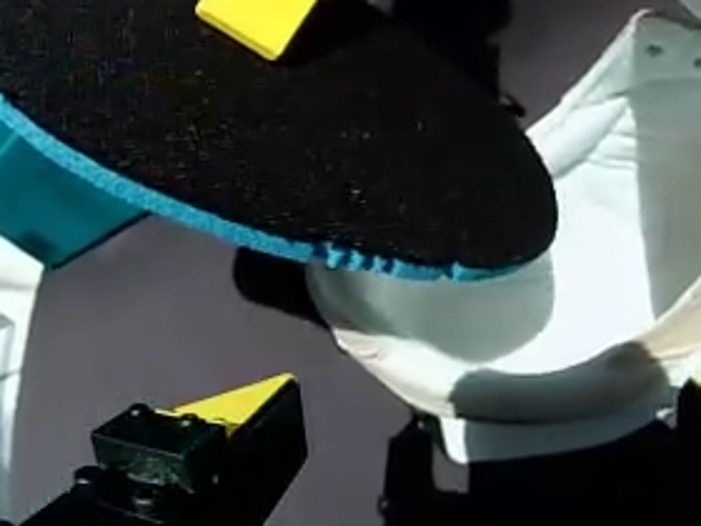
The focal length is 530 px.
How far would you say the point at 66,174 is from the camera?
40.3cm

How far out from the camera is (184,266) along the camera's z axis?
0.39 meters

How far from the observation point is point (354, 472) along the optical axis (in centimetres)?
23.7

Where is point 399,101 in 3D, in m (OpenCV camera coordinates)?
(0.010, -0.035, 0.112)

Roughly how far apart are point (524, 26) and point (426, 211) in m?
0.27

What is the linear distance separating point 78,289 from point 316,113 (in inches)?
18.27

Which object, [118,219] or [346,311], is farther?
[118,219]

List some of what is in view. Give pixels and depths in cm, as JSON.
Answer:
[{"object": "insole", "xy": [176, 61], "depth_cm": 8.8}]

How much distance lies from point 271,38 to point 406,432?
18.3cm

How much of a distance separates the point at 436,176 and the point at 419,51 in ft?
0.14

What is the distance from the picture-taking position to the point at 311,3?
0.10 metres

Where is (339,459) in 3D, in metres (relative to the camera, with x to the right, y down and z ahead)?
(-0.009, 0.094, 0.244)

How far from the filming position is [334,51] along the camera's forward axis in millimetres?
111

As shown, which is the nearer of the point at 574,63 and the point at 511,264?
the point at 511,264

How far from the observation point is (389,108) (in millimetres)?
110

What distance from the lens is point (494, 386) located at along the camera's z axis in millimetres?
139

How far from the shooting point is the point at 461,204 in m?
0.10

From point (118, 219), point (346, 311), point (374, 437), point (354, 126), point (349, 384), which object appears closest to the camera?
point (354, 126)
